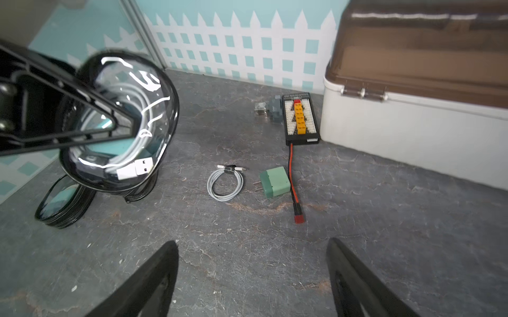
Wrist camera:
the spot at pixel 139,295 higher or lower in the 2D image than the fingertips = Lower.
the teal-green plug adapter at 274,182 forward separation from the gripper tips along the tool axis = 18.9 centimetres.
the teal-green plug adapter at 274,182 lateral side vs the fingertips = Right.
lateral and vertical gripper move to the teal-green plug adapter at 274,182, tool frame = 4.0 centimetres to the right and 8.8 centimetres down.
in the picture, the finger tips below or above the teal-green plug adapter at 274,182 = Below.
